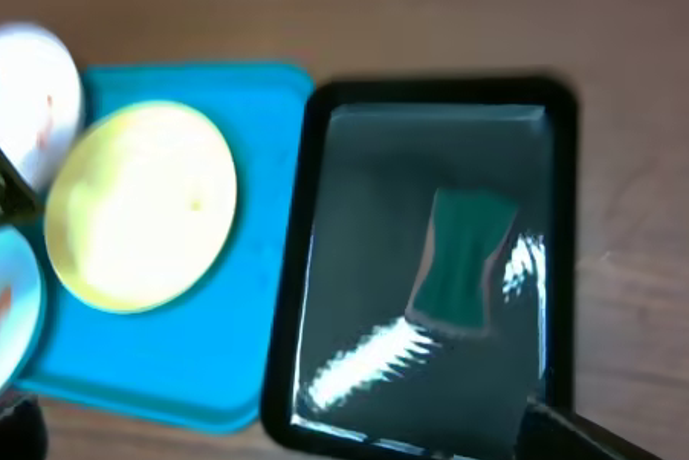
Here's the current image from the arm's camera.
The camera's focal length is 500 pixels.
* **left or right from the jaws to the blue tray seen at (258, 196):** Left
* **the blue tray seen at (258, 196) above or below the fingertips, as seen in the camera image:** Above
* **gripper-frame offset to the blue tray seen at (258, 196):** Left 1.8 cm, then down 6.9 cm, then forward 32.4 cm
